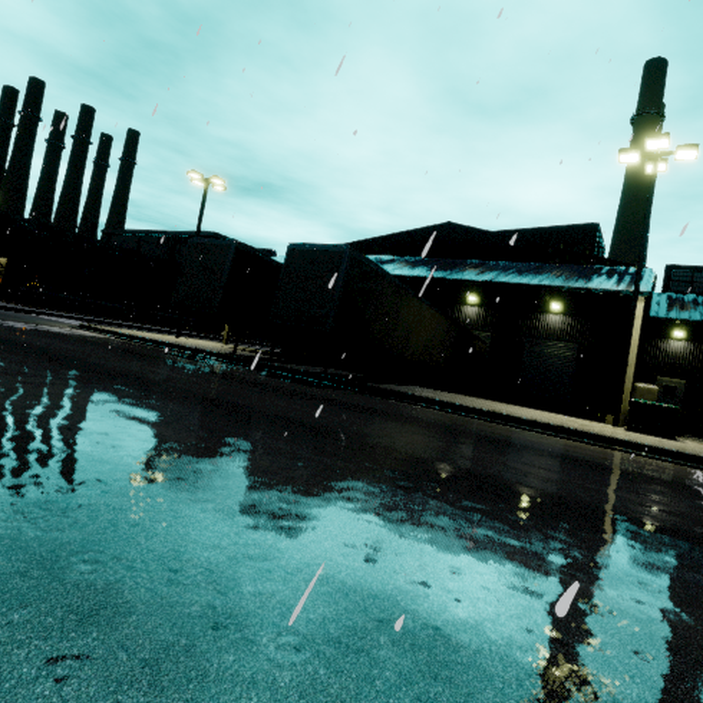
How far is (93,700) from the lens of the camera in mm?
1687

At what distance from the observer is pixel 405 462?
6.02 m

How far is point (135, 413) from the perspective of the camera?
647cm

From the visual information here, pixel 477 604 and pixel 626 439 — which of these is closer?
pixel 477 604

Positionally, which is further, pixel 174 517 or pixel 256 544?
pixel 174 517

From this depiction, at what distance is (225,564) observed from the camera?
2.73m

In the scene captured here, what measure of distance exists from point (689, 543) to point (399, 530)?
3140 millimetres

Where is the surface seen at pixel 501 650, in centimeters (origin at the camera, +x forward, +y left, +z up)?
(223, -75, -147)

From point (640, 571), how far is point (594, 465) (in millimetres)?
5200

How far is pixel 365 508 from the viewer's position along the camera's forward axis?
4015 mm

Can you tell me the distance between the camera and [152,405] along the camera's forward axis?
7289 mm

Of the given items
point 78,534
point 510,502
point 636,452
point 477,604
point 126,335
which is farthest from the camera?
point 126,335

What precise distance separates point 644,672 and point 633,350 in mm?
18599

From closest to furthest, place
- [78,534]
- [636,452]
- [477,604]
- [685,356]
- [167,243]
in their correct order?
[477,604] → [78,534] → [636,452] → [685,356] → [167,243]

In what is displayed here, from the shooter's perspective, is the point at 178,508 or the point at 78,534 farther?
the point at 178,508

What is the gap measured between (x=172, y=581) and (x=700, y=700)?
2.61m

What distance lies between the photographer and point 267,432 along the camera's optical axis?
6582 millimetres

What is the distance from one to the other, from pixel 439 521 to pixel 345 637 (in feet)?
6.37

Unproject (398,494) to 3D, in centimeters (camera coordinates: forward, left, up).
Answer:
(457, -48, -142)

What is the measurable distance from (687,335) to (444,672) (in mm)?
31645

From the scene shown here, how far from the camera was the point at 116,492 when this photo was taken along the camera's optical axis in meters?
3.59

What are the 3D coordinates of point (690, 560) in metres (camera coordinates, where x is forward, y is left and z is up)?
(3.87, -3.03, -1.86)

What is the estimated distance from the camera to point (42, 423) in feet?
17.2
